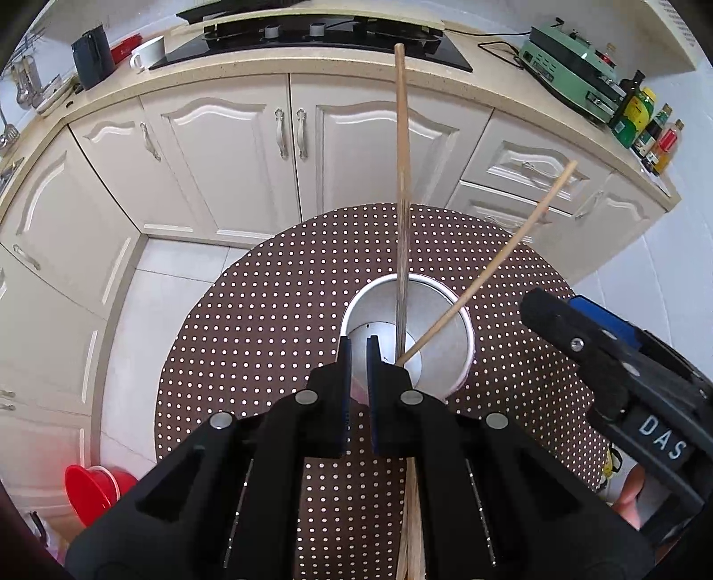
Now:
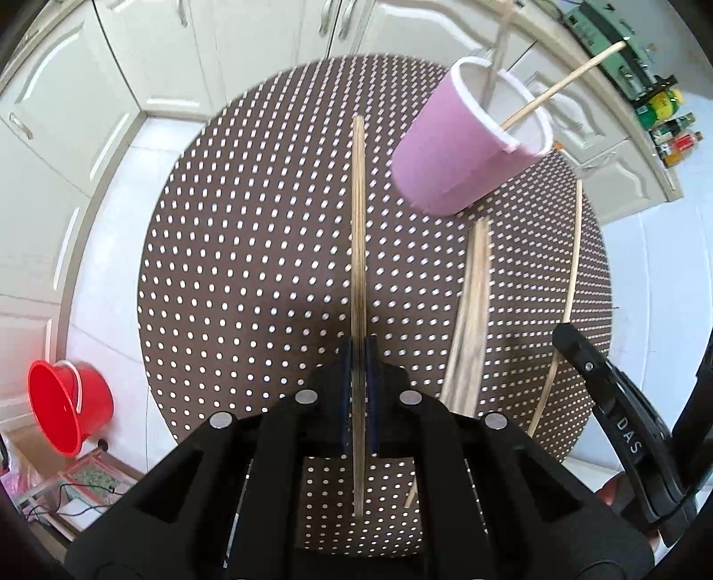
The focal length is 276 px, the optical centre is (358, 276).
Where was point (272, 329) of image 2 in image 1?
hidden
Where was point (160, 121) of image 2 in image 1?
[161, 243]
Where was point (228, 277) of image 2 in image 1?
hidden
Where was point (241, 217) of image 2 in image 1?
hidden
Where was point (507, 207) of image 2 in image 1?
hidden
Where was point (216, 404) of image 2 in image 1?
hidden
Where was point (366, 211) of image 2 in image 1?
hidden
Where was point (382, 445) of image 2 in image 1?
on the gripper
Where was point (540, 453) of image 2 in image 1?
on the gripper
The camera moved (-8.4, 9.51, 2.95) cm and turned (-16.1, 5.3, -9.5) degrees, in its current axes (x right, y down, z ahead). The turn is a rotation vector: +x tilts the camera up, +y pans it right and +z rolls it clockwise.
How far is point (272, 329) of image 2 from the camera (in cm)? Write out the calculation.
Same point in image 1: hidden, so can't triangulate
Depth by eye ≈ 17.7 cm
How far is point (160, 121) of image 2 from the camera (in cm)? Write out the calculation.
Same point in image 1: (161, 243)
Lens distortion: too large to triangulate
Depth by eye ≈ 81.9 cm
